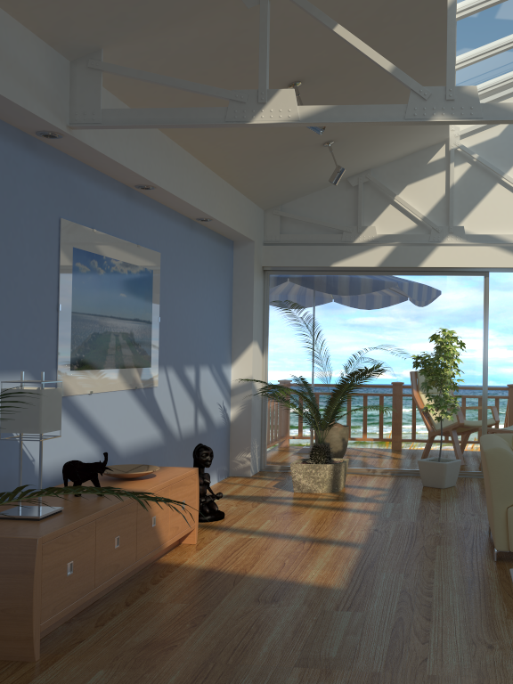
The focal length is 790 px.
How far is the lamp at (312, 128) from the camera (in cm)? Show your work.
Opposite edges: (292, 82), (320, 134)
Physical size ≈ 38.4 cm
Size in the image = √((320 - 292)² + (134 - 82)²) = 59 px
Depth = focal length × physical size / size in the image = 790 × 38.4 / 59 = 514.2 cm
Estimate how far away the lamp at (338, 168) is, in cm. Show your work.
Opposite edges: (330, 140), (337, 185)
Physical size ≈ 36.7 cm
Size in the image = √((337 - 330)² + (185 - 140)²) = 46 px
Depth = focal length × physical size / size in the image = 790 × 36.7 / 46 = 630.3 cm
